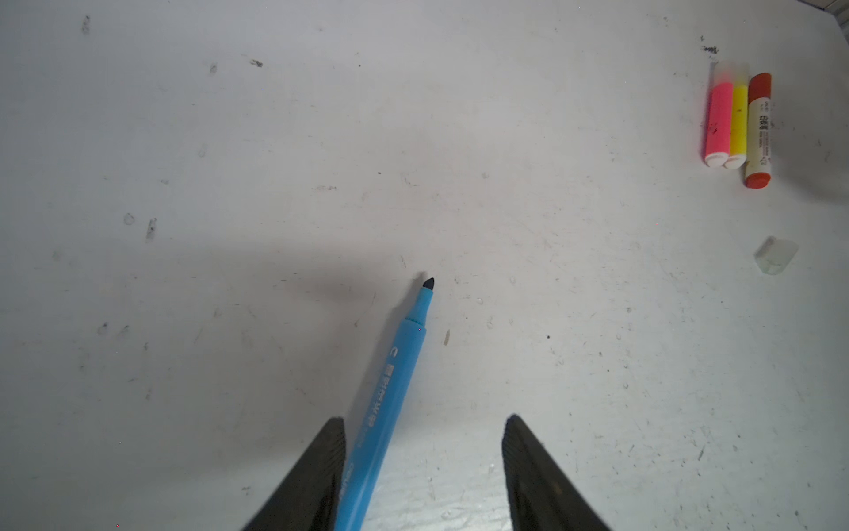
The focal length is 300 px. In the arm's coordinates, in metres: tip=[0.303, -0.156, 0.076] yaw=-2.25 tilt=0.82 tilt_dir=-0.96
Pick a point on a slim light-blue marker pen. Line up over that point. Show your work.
Slim light-blue marker pen: pixel (391, 390)
Where the gripper would land: (391, 406)
Error right in the image ≈ -0.001 m
Error up in the image ≈ 0.007 m
Image right, in the arm's axes = (cos(yaw), sin(yaw)) = (cos(-2.25), sin(-2.25)) = (-0.628, -0.778)
Image up, in the arm's axes = (-sin(yaw), cos(yaw)) = (0.778, -0.628)
Move = error right * image right + error up * image up = -0.001 * (-0.628, -0.778) + 0.007 * (0.778, -0.628) = (0.006, -0.004) m
Goal = tip + move = (0.303, -0.156) + (0.006, -0.004) = (0.309, -0.160) m
Length of the move = sqrt(0.006^2 + (-0.004)^2) = 0.007 m
Lined up before the move (within 0.02 m)? 0.007 < 0.02, so yes
